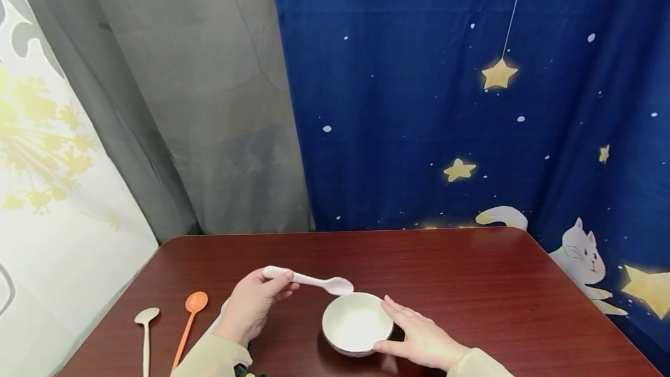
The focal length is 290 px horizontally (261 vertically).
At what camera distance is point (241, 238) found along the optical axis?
83.1 centimetres

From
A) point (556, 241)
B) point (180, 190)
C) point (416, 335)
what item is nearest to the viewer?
point (416, 335)

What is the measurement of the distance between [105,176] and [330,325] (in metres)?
0.567

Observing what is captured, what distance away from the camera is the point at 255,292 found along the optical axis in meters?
0.434

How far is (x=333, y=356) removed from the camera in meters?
0.501

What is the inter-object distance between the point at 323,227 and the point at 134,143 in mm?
496

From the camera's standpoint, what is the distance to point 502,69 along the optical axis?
0.573 m

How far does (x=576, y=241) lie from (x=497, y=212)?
0.200 metres

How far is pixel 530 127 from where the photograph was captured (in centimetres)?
63.8

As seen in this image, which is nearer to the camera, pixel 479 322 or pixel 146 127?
pixel 479 322

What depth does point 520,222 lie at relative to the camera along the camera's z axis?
2.583ft

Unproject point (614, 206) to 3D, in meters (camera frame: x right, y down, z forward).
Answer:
(0.531, 0.037, 0.512)

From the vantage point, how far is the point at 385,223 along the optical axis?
809 mm

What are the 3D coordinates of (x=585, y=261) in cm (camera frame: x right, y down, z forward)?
(54.1, 17.6, 58.4)

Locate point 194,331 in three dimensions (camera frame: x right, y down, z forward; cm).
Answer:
(-25.8, 29.5, 56.4)

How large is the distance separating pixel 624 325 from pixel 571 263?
0.539 feet

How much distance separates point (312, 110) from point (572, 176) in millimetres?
613

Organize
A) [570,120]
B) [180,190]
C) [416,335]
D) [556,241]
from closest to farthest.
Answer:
[416,335] < [570,120] < [556,241] < [180,190]

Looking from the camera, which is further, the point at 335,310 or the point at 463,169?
the point at 463,169

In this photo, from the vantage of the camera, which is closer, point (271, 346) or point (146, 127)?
point (271, 346)

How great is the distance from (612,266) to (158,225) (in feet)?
3.382

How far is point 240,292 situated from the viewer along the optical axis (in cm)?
43.8

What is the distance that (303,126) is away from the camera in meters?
0.653
